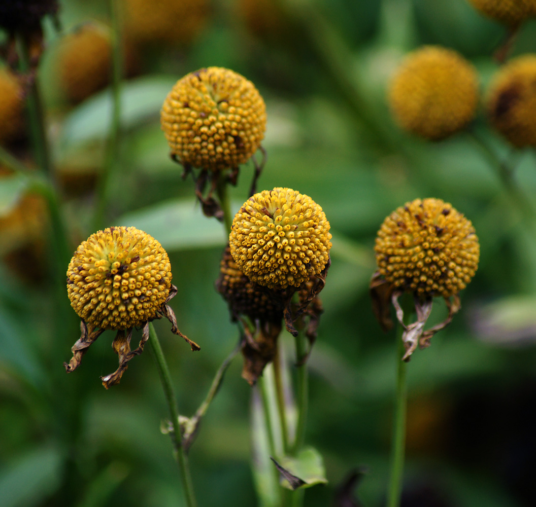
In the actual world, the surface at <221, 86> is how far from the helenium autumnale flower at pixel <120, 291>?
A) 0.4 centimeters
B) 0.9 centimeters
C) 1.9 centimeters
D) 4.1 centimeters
D) 4.1 centimeters
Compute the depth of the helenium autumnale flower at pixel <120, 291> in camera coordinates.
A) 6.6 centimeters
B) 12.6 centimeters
B) 12.6 centimeters
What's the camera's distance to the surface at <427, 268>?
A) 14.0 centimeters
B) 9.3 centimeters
A) 14.0 centimeters
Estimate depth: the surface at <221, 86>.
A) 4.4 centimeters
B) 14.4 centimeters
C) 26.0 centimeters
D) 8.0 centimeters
B) 14.4 centimeters
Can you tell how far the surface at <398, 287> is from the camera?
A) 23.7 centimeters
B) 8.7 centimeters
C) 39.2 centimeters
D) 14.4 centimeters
D) 14.4 centimeters
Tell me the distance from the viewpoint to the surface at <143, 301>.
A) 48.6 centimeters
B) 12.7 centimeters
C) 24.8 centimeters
B) 12.7 centimeters
